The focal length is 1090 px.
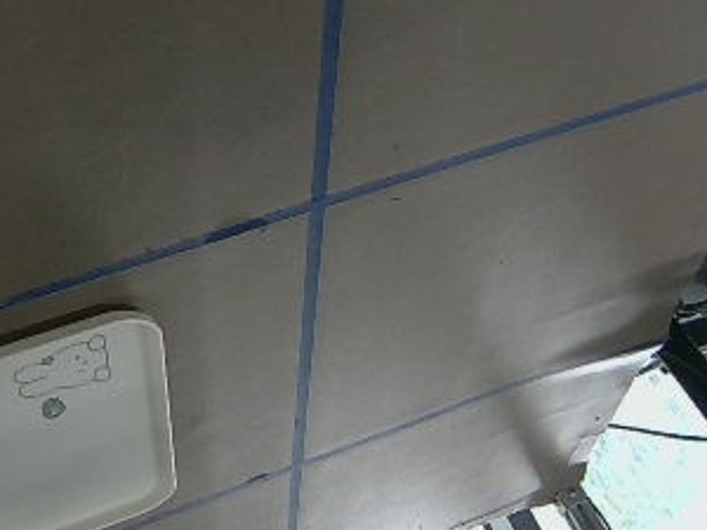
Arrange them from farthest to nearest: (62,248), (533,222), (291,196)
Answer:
(533,222), (291,196), (62,248)

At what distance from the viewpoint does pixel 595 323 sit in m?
1.047

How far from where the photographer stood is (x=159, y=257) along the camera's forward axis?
67.2 centimetres

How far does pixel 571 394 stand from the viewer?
117.0cm

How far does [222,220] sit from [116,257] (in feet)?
0.225

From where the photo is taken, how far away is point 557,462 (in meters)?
1.342

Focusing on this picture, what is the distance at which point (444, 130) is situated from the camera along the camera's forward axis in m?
0.690

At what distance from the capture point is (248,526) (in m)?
1.091

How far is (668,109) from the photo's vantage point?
31.07 inches

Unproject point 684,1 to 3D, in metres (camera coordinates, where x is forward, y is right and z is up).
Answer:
(0.688, 0.205, 0.164)

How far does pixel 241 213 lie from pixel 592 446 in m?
0.795

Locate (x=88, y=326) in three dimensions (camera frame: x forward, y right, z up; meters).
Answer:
(0.689, -0.168, -0.039)

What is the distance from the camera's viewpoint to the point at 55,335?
682 mm

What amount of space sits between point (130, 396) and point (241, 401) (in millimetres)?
113

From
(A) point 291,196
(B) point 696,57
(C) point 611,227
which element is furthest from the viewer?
(C) point 611,227

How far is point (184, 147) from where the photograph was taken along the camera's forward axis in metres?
0.598

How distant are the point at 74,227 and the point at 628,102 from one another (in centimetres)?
38.5

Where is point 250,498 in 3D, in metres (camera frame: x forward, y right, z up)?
(1.040, -0.097, -0.217)

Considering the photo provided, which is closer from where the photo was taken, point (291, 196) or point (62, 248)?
point (62, 248)

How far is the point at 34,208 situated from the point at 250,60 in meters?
0.145

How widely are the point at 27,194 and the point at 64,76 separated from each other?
0.280 ft

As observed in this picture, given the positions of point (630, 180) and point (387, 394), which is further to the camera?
point (387, 394)
